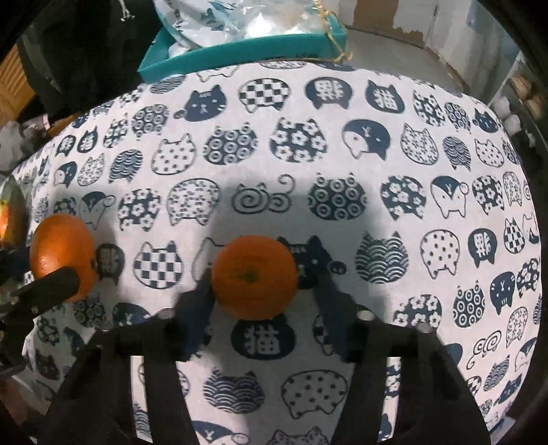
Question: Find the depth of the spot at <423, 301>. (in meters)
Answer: About 0.106 m.

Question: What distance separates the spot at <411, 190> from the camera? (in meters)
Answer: The camera is 0.129 m from the spot at <411, 190>.

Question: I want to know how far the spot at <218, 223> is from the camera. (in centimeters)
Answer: Roughly 13.9 cm from the viewpoint.

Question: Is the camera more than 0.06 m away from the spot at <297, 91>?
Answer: yes

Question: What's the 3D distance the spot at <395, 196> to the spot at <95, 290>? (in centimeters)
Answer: About 24.8 cm.

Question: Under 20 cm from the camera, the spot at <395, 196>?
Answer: yes

